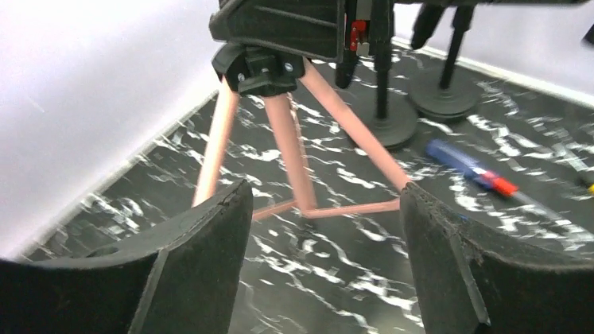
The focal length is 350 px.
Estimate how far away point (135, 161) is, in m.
0.52
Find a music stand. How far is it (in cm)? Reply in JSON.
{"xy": [361, 137], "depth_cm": 24.9}
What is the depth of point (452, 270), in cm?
8.8
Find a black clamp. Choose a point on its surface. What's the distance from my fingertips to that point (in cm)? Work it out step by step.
Where the fingertips would meet: at (325, 187), depth: about 14.9 cm
Black clamp: at (261, 71), depth: about 21.9 cm
Forward = object depth - fingertip depth = 21.9 - 14.9 = 7.0 cm
Right of the fingertips: about -4.2 cm
Down from the fingertips: about -6.6 cm
Distance = sqrt(forward^2 + right^2 + down^2) = sqrt(7.0^2 + (-4.2)^2 + (-6.6)^2) = 10.5 cm
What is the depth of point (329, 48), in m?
0.19
